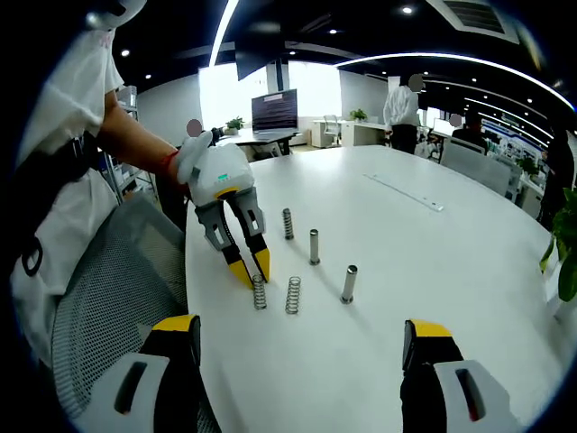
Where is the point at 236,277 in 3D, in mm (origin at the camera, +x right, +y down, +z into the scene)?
(-92, 72, 275)

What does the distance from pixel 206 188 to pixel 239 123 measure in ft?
10.71

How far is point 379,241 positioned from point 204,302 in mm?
305

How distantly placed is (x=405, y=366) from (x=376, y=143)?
448.8 centimetres

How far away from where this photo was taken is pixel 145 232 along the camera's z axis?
285mm

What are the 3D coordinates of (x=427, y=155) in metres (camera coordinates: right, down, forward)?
(2.878, -1.643, 3.264)

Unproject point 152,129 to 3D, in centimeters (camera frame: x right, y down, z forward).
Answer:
(-301.1, -210.6, 273.0)

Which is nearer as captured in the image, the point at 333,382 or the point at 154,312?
the point at 333,382

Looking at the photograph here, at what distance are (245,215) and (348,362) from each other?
216mm

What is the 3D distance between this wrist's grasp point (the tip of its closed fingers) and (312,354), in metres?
0.09

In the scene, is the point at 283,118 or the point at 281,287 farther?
the point at 283,118

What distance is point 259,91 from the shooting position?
11.091ft

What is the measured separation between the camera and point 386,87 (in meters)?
4.37

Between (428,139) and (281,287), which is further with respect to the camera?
(428,139)

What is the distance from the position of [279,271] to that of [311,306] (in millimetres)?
78

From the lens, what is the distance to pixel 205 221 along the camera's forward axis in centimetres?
22.2

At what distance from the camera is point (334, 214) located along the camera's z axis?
0.41 meters

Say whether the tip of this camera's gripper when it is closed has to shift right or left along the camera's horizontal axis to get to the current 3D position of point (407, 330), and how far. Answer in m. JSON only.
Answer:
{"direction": "right", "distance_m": 0.063}

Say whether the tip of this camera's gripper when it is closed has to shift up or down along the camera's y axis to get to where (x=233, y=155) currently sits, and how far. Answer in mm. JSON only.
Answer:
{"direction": "up", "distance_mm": 139}

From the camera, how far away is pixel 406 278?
9.74 inches

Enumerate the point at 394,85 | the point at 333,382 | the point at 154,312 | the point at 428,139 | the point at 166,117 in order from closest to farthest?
the point at 333,382, the point at 154,312, the point at 166,117, the point at 428,139, the point at 394,85

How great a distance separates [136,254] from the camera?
232 mm

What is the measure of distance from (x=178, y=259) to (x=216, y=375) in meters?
0.26

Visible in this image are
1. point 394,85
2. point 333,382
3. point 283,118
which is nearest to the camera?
point 333,382

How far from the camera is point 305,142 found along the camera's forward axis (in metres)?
4.55

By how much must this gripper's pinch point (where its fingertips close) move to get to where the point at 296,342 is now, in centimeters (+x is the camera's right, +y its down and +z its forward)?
(-0.5, 6.4, 6.4)

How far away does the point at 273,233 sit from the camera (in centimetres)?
36.5
